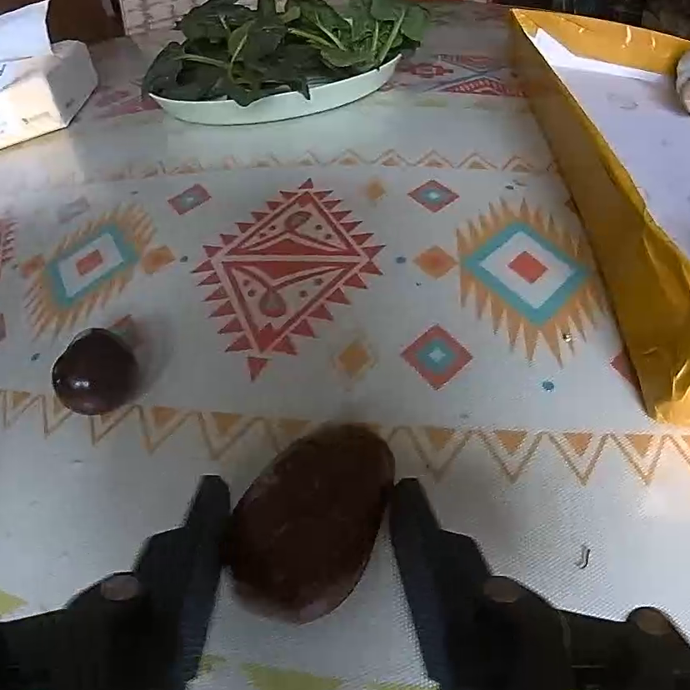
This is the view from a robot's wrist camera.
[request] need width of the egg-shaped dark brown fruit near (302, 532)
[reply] Approx. 3.1 cm
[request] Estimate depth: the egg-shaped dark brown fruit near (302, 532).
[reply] Approx. 10.3 cm
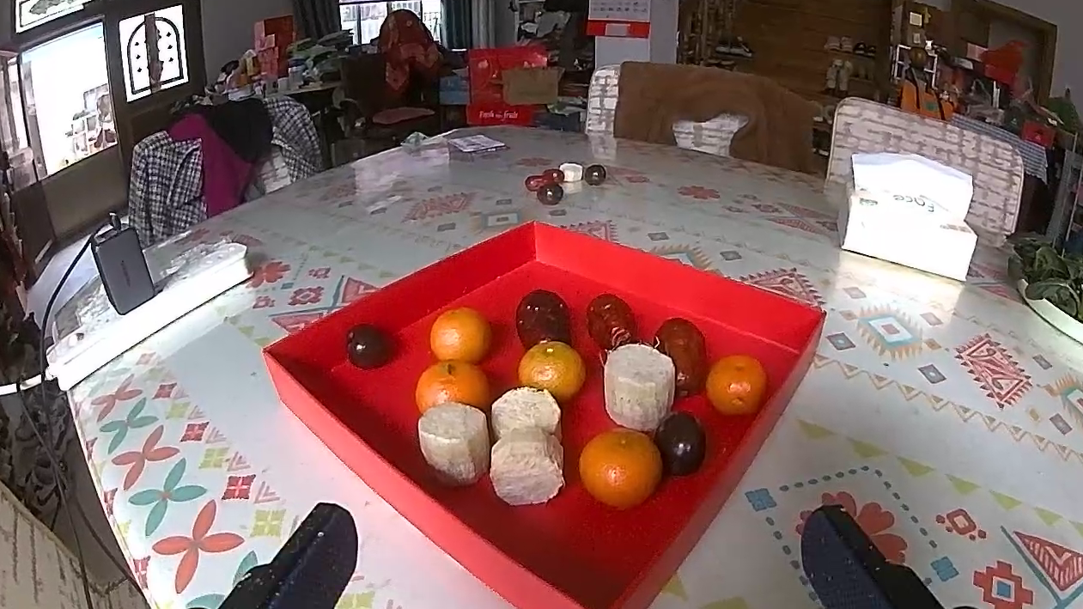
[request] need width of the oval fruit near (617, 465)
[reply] Approx. 3.3 cm
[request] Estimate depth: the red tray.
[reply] Approx. 19.3 cm
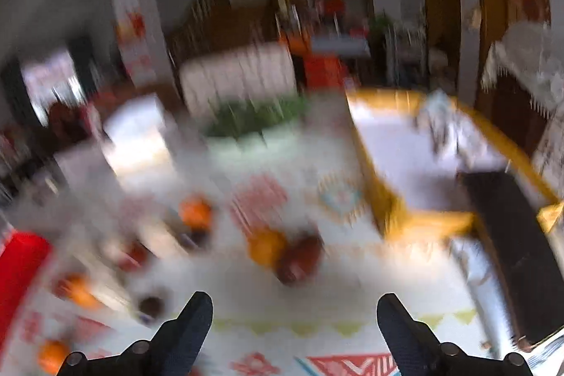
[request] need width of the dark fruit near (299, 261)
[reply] Approx. 2.6 cm
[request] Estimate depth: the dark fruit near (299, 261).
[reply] Approx. 18.1 cm
